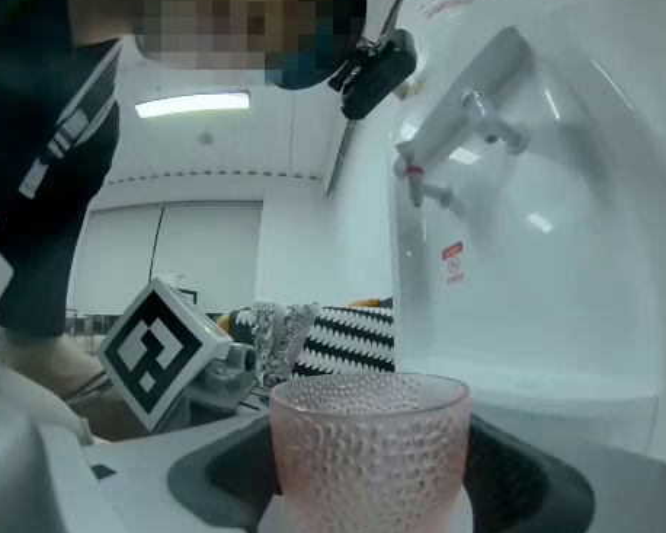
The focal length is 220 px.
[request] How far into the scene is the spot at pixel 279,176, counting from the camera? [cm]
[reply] 338.1 cm
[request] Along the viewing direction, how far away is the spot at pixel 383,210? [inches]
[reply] 52.9 in
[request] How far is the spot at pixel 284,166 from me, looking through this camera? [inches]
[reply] 125.5 in
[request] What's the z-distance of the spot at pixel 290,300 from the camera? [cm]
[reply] 303.8 cm
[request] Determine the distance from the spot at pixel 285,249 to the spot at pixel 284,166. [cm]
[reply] 120.4 cm
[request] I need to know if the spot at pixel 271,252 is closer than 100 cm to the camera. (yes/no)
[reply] no
